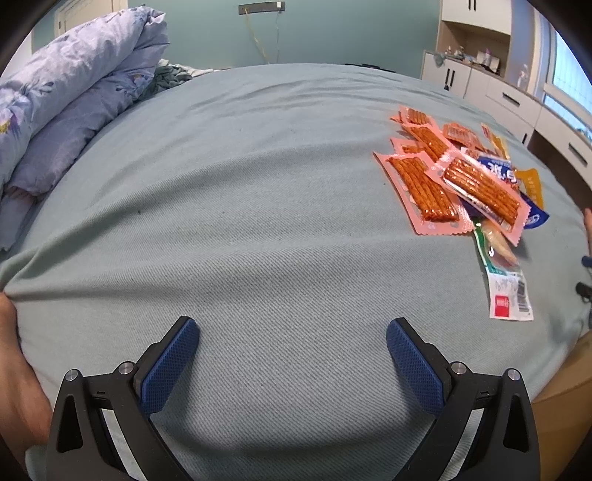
Input: Give the 3D distance separating the spot at (387, 151) and the spot at (261, 334). In cm, please. Leave out the unit.
Output: 20.2
Input: Need the camera-distance difference: the spot at (465, 176) minus the spot at (367, 289). In cm, please. Leave out the unit.
Output: 4.1
Input: Can you tell how much farther the camera is from the spot at (261, 334) than from the spot at (440, 362)? In cm, please. Leave out the unit.
Output: 3.3
Input: Compared with the spot at (276, 367), is the spot at (387, 151) closer to the camera?
Output: No.
Input: Now find how far the spot at (440, 362) is from the spot at (276, 367). In cm, please. Leave out the unit.
Output: 6.5
Input: Find the depth of the spot at (267, 410). In cm, please. Leave out the unit.
Output: 7.5
Input: I need the actual distance from the spot at (367, 289) to the spot at (465, 176), not the on-screen one. In cm, please. Leave out the unit.
Output: 14.8
